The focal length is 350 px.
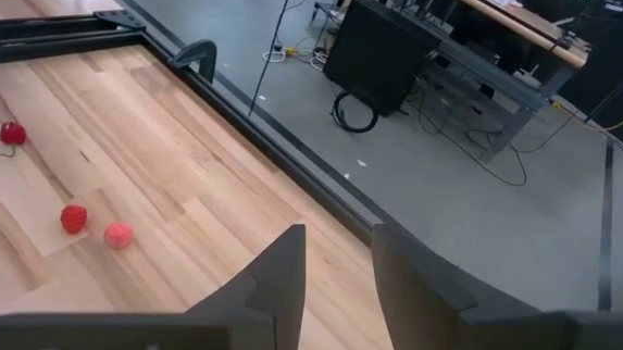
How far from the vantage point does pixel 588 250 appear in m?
2.229

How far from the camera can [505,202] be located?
225.5 cm

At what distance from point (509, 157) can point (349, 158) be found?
1511 mm

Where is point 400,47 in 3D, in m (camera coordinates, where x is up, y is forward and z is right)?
(0.795, 2.181, 0.555)

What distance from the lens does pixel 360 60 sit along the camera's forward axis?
93.17 inches

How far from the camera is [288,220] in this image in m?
0.459

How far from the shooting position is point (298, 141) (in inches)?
77.00

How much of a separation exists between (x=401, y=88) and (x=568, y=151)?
2017 mm

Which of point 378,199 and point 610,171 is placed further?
point 610,171

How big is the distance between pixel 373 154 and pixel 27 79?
1.804 meters

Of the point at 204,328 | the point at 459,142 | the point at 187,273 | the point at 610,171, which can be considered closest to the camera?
the point at 204,328

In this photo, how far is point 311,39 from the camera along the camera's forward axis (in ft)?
9.799

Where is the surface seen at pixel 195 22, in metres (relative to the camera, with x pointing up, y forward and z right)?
(1.103, 2.519, -0.839)

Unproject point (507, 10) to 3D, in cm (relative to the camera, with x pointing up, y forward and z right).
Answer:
(99.2, 209.9, 117.9)

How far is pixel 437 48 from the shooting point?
7.368 feet

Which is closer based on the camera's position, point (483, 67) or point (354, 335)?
point (354, 335)

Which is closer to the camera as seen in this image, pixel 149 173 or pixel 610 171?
pixel 149 173

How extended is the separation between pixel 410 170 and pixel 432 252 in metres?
2.128

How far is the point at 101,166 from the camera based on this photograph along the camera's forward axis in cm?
41.5

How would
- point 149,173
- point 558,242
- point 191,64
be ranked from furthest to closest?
point 558,242
point 191,64
point 149,173

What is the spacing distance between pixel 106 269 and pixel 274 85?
6.755ft

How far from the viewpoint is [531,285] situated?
71.07 inches

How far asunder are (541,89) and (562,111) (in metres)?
2.034
